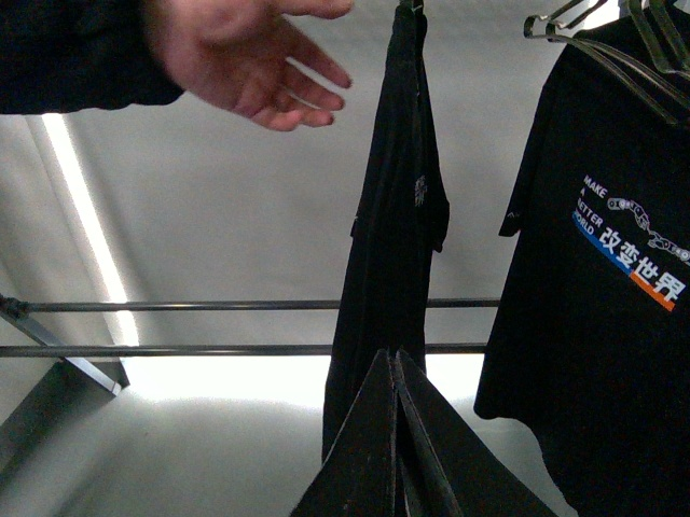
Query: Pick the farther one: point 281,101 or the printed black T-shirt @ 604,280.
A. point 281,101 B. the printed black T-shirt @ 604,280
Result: B
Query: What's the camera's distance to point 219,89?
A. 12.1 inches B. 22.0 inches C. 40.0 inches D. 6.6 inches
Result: A
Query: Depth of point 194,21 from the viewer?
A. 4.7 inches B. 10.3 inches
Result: B
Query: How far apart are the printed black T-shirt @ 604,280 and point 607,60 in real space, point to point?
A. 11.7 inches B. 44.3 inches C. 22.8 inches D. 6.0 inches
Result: A
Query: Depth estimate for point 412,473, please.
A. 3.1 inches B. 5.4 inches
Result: A
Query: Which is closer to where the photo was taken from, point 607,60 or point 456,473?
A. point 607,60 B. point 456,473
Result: B
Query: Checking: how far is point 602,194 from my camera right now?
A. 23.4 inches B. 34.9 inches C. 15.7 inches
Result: A
